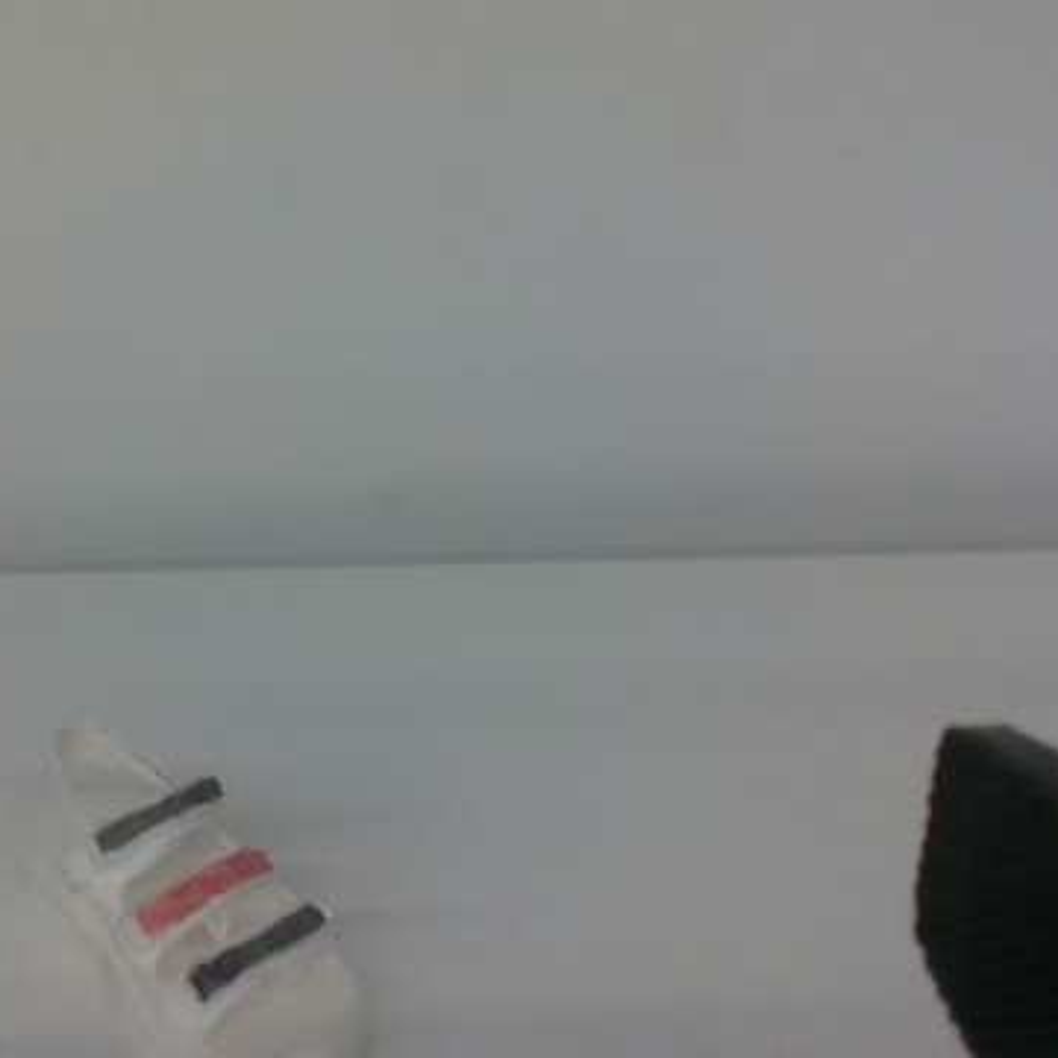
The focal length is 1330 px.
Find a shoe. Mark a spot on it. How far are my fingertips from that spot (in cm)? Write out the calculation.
Where the fingertips would meet: at (400, 855), depth ≈ 11.9 cm
Shoe: at (198, 912), depth ≈ 33.3 cm
Forward = object depth − fingertip depth = 33.3 − 11.9 = 21.4 cm
Right of the fingertips ≈ -4.4 cm
Down from the fingertips ≈ 6.6 cm
Total distance = √(forward² + right² + down²) = √(21.4² + (-4.4)² + 6.6²) = 22.8 cm
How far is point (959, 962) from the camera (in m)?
0.114
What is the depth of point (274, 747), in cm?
47.9
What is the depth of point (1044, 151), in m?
0.601
